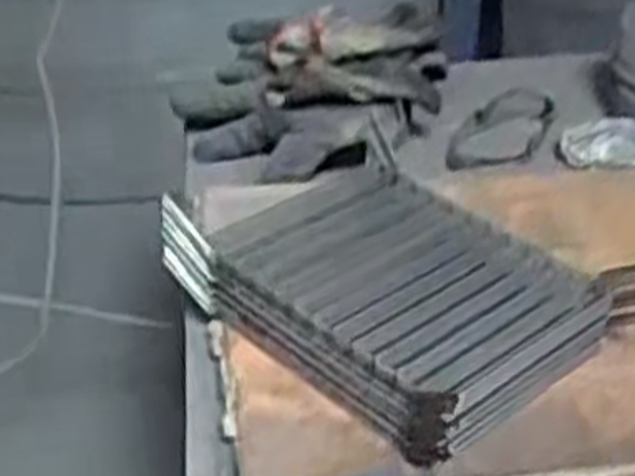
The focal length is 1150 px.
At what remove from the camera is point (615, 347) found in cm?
85.0

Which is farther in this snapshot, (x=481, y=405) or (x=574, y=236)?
(x=574, y=236)

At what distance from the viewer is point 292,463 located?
0.753 metres

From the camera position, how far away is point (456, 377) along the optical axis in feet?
2.497

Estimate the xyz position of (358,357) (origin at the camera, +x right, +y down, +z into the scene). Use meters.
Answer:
(0.028, 0.080, 0.766)

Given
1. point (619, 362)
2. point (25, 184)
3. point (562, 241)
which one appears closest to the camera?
point (619, 362)

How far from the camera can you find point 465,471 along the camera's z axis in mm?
746

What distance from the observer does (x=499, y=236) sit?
0.930m

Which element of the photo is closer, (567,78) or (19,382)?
(567,78)

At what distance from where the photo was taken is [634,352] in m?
0.852

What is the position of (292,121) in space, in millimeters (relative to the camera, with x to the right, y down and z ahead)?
(-22, -107, 1072)

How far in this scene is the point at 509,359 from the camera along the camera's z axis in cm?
78.4

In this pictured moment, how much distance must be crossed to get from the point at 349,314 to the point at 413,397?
9.1 cm

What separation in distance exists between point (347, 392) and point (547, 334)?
0.151m

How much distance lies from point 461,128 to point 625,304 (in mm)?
365

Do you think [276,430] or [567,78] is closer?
[276,430]

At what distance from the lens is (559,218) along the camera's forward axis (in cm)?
101.6

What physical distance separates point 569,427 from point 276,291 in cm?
22.6

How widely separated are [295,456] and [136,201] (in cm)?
124.6

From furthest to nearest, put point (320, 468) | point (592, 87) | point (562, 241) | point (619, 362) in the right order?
point (592, 87) > point (562, 241) > point (619, 362) > point (320, 468)

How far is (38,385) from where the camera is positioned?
56.37 inches

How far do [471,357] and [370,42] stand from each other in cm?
43.0

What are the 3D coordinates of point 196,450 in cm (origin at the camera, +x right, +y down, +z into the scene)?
(-8.1, 14.3, 77.7)
